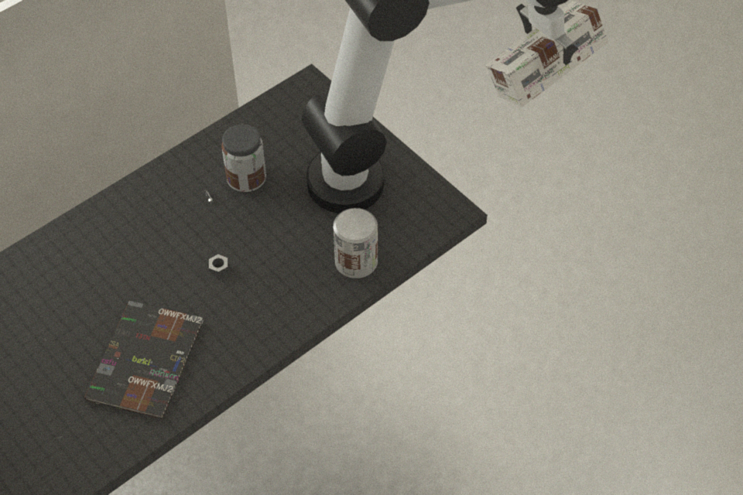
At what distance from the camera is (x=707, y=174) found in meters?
3.22

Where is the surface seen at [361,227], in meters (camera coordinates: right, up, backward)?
(-0.016, 0.033, -2.089)

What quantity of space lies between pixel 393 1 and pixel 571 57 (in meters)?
0.50

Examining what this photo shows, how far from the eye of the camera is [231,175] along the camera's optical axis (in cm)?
224.6

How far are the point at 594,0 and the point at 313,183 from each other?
1670mm

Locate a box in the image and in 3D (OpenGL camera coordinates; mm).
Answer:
[546, 56], at (312, 342, -2237)

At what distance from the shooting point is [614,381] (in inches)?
112.62

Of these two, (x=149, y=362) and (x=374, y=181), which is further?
(x=374, y=181)

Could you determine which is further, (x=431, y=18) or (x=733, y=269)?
(x=431, y=18)

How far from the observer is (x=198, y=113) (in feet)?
9.32

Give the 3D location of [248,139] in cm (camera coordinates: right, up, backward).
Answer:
(-21.6, 19.0, -220.1)

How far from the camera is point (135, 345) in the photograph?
81.57 inches

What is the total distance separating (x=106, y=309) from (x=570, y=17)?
3.203 feet

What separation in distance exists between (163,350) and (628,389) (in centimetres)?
122.4

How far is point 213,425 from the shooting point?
2798 mm

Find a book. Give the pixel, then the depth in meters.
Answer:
(145, 360), 2.055 meters

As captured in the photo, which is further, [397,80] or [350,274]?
[397,80]

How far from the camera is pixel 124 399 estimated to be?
2.01 metres

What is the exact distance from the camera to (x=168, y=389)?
2.02 m
